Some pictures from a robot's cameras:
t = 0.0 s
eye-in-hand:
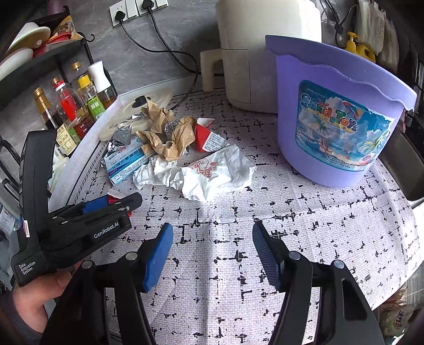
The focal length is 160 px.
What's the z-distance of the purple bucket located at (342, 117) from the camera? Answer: approx. 98mm
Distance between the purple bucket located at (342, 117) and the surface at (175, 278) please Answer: approx. 218mm
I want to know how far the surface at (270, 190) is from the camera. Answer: approx. 193mm
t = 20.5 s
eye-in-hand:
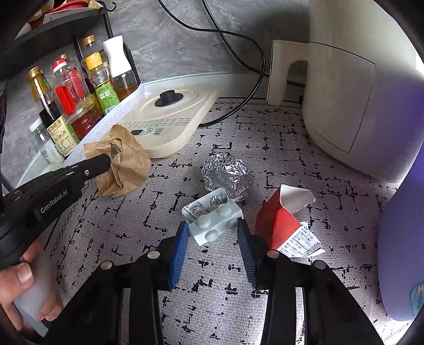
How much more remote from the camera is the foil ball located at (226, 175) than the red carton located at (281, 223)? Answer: approx. 33mm
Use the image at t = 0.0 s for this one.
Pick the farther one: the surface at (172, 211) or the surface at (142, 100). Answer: the surface at (142, 100)
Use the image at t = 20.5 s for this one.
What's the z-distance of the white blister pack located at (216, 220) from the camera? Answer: approx. 118mm
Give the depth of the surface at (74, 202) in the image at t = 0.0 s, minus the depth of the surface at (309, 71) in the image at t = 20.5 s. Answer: 81mm
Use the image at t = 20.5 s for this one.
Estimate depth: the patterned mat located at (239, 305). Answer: approx. 94mm
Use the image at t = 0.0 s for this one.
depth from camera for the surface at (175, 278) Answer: approx. 143mm
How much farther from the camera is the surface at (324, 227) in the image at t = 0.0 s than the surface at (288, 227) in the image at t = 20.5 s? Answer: 52mm
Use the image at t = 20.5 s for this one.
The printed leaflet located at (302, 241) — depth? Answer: approx. 99mm
